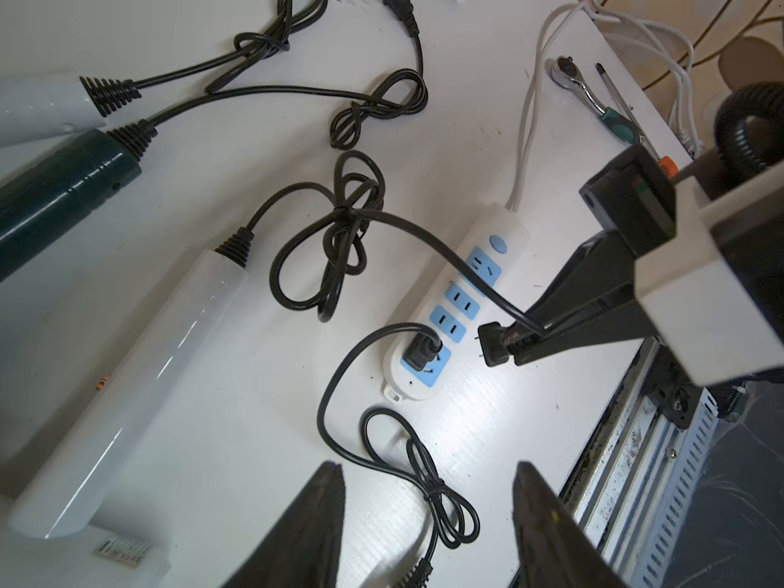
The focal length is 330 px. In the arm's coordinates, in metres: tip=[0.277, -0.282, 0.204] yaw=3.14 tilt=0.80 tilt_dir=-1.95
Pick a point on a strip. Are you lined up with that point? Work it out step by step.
Strip: at (458, 306)
Where the gripper would land if lowered vertically: (347, 419)
Gap right in the picture: about 0.086 m
Gap up in the picture: about 0.086 m
Picture right, in the arm's axes = (cos(yaw), sin(yaw)) = (cos(3.14), sin(3.14)) = (-1.000, 0.002)
Picture up, in the arm's axes = (-sin(yaw), cos(yaw)) = (-0.002, -1.000)
Move = gap right * picture right + gap up * picture up = 0.086 * (-1.000, 0.002) + 0.086 * (-0.002, -1.000) = (-0.086, -0.086) m
New position = tip + move = (0.277, -0.282) + (-0.086, -0.086) = (0.191, -0.368) m
Length of the move = sqrt((-0.086)^2 + (-0.086)^2) = 0.122 m
Lined up (within 0.02 m)? 0.122 >= 0.02, so no
